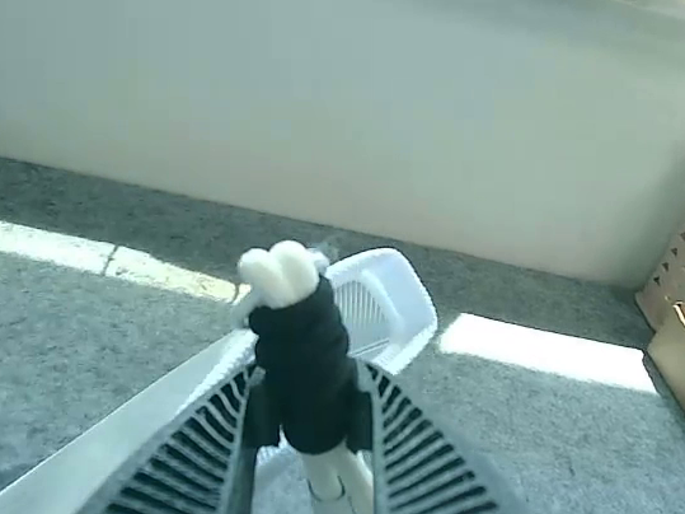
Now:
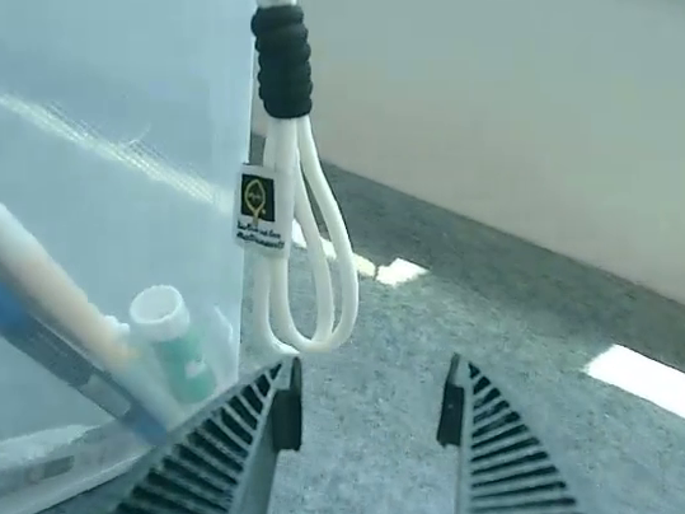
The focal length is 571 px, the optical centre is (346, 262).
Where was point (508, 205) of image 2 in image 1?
[352, 206]
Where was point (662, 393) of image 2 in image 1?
[504, 347]
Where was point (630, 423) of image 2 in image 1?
[480, 379]
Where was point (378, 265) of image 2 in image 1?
[237, 284]
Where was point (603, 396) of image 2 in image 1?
[454, 361]
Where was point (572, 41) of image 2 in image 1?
[373, 53]
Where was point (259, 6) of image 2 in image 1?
moved
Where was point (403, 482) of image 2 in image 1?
[283, 481]
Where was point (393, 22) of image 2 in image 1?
[209, 53]
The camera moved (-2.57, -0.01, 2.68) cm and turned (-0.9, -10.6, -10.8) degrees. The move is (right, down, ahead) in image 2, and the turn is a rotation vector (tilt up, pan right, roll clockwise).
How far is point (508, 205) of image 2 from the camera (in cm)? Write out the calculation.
Match in image 1: (352, 206)
Lens distortion: small
With the camera's turn undone = (352, 206) rotated by (0.9, 10.6, 10.8) degrees = (470, 208)
Parallax in x = 470 - 508 = -38 px
Pixels from centre = 470 - 346 = 124 px
Depth = (focal length * move right - pixels from centre * move ahead) / parallax = (571 * (-2.57) - 124 * 2.68) / (-38) = (-1467.47 - 332.32) / (-38) = -1799.79 / (-38) = 47.4 cm
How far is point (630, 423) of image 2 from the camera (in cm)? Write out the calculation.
Match in image 1: (480, 379)
Lens distortion: small
With the camera's turn undone = (480, 379) rotated by (0.9, 10.6, 10.8) degrees = (571, 411)
Parallax in x = 571 - 630 = -59 px
Pixels from centre = 571 - 346 = 225 px
Depth = (focal length * move right - pixels from centre * move ahead) / parallax = (571 * (-2.57) - 225 * 2.68) / (-59) = (-1467.47 - 603) / (-59) = -2070.47 / (-59) = 35.1 cm
